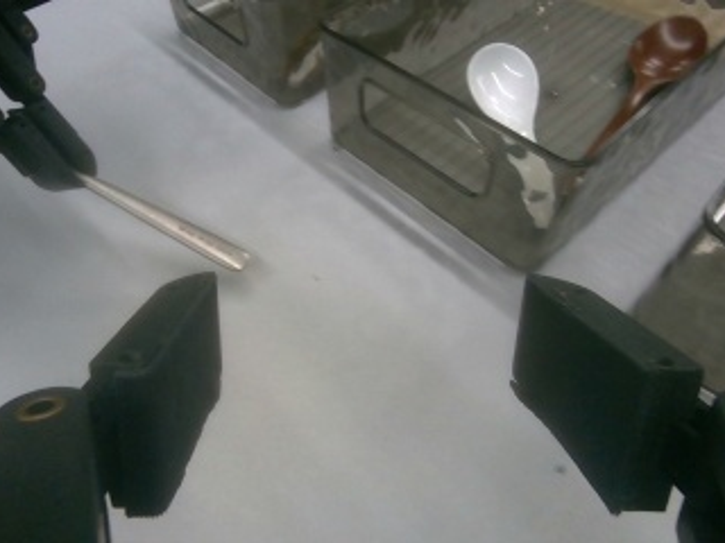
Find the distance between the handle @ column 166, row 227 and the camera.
0.240 meters
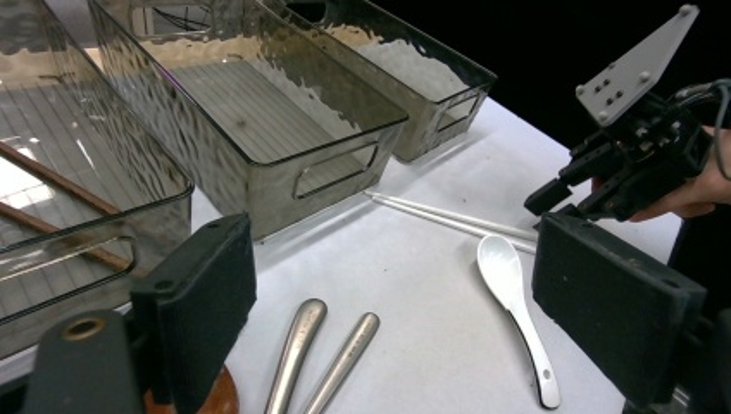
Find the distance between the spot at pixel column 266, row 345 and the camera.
0.227 meters
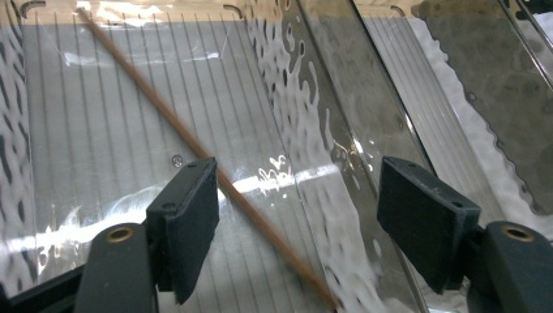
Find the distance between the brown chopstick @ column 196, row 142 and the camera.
0.185 meters
